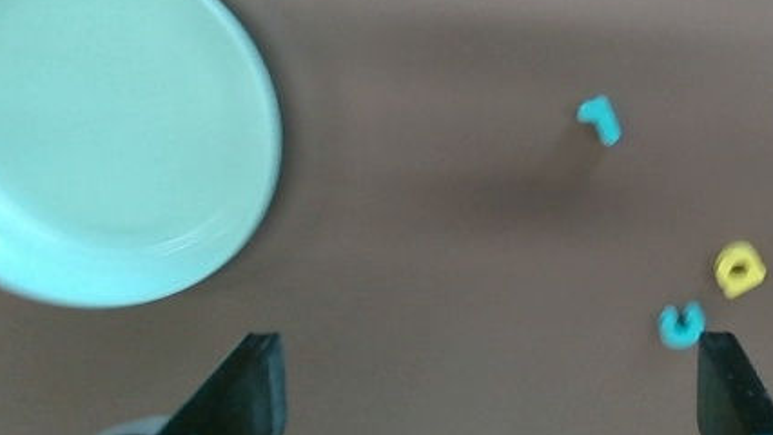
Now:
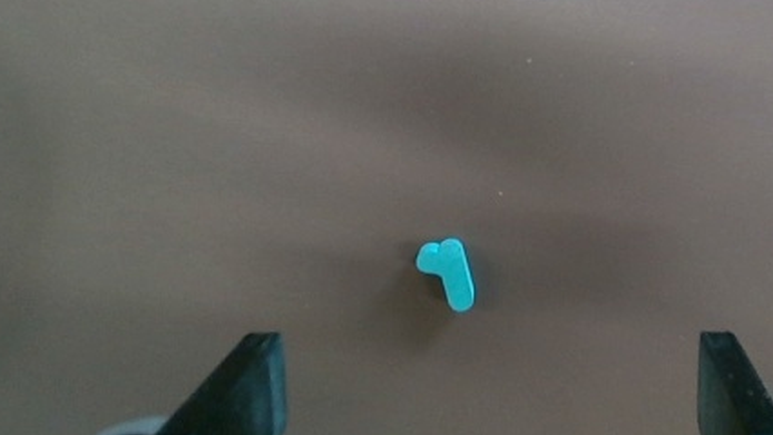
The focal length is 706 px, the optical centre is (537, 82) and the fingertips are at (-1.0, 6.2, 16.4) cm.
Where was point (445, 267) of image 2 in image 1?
[597, 116]
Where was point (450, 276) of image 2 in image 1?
[601, 122]
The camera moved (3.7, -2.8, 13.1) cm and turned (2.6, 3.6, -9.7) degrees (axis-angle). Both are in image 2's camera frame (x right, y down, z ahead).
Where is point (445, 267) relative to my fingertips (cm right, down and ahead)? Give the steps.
Same point in image 1: (597, 116)
Lens distortion: small
With the camera's turn undone = (597, 116) rotated by (-2.6, -3.6, 9.7) degrees = (544, 154)
Parallax in y = 154 - 267 = -113 px
Pixels from centre = 154 - 82 = 72 px
Depth = (focal length * move down - pixels from centre * move ahead) / parallax = (706 * (-2.8) - 72 * 13.1) / (-113) = (-1976.8 - 943.2) / (-113) = -2920 / (-113) = 25.8 cm
Right of the camera = (x - centre x) * depth / focal length = (445 - 537) * 25.8 / 706 = -3.4 cm
Down from the camera = (y - centre y) * depth / focal length = (267 - 82) * 25.8 / 706 = 6.8 cm
From the fingertips = (right, down, depth) - fingertips = (-3.4, 6.8, 25.8) - (-1.0, 6.2, 16.4) = (-2.4, 0.6, 9.4) cm
Between the fingers? no
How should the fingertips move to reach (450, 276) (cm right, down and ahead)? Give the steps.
Same point in image 1: (601, 122)
Lens distortion: small
With the camera's turn undone = (601, 122) rotated by (-2.6, -3.6, 9.7) degrees = (546, 160)
Parallax in y = 160 - 276 = -116 px
Pixels from centre = 160 - 82 = 78 px
Depth = (focal length * move down - pixels from centre * move ahead) / parallax = (706 * (-2.8) - 78 * 13.1) / (-116) = (-1976.8 - 1021.8) / (-116) = -2998.6 / (-116) = 25.8 cm
Right of the camera = (x - centre x) * depth / focal length = (450 - 537) * 25.8 / 706 = -3.2 cm
Down from the camera = (y - centre y) * depth / focal length = (276 - 82) * 25.8 / 706 = 7.1 cm
From the fingertips = (right, down, depth) - fingertips = (-3.2, 7.1, 25.8) - (-1.0, 6.2, 16.4) = (-2.2, 0.9, 9.4) cm
Between the fingers? no
